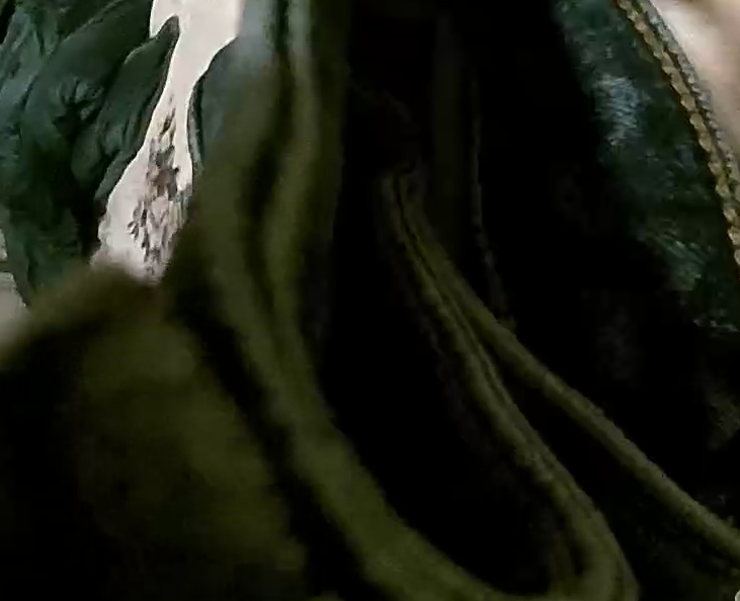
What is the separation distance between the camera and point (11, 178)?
106.5 cm

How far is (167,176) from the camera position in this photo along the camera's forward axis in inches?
28.09

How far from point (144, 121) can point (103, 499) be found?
90.6 centimetres

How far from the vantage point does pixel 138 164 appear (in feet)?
2.881

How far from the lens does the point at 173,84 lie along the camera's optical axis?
0.747m

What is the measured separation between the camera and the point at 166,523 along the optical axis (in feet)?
0.170

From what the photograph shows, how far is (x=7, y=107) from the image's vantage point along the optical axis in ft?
3.378

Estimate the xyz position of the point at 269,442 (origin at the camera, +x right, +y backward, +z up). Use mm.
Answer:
(-9, -57, -13)

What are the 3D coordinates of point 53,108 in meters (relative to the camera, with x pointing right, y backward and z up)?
(-0.546, -0.937, 0.329)

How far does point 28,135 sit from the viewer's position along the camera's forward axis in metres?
1.001

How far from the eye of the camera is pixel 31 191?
1073 mm

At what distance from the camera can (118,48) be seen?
0.923 meters

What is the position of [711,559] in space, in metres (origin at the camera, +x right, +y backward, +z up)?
(0.050, -0.076, -0.038)
